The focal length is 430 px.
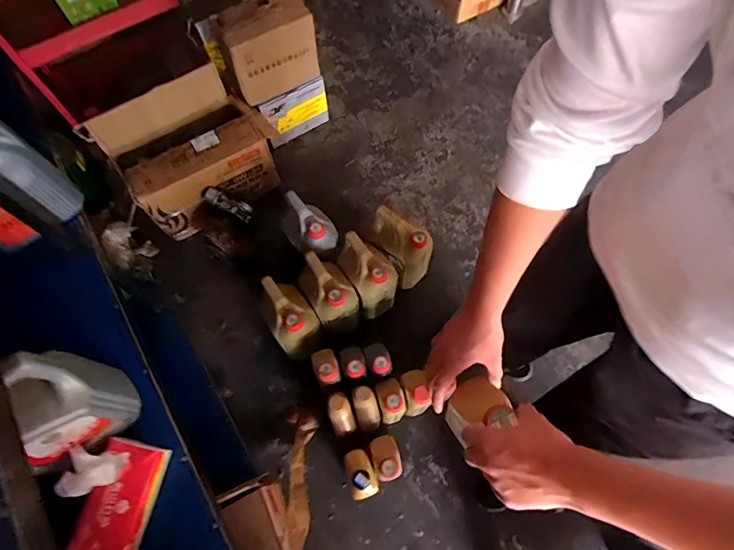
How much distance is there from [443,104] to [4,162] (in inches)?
56.29

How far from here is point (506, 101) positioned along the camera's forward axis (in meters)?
1.70

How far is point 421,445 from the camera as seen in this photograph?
121.2cm

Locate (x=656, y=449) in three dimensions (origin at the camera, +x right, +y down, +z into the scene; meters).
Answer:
(0.391, 0.236, 0.579)

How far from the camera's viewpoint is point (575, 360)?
1.26 m

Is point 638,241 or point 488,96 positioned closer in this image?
point 638,241

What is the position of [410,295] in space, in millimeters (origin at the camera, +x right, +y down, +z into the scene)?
(140, 66, 1362)

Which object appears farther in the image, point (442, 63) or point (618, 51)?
point (442, 63)

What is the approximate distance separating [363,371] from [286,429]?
330 mm

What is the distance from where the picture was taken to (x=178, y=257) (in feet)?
4.79

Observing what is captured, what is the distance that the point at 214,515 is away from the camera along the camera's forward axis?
728 millimetres

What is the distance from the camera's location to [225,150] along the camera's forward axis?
130.5 centimetres

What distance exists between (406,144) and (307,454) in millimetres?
1149

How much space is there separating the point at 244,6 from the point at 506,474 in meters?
1.46

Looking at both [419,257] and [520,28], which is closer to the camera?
[419,257]

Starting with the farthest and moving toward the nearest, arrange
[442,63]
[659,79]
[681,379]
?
[442,63] → [681,379] → [659,79]

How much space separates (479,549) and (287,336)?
75.1 centimetres

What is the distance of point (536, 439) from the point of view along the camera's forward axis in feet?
1.47

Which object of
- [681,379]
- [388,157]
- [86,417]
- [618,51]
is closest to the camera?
[618,51]

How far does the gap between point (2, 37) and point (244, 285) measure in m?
0.90

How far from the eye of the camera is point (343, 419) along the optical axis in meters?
1.06

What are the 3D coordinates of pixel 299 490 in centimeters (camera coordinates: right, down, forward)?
(-17.3, 55.4, 110.3)

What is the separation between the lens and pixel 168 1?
123.7cm
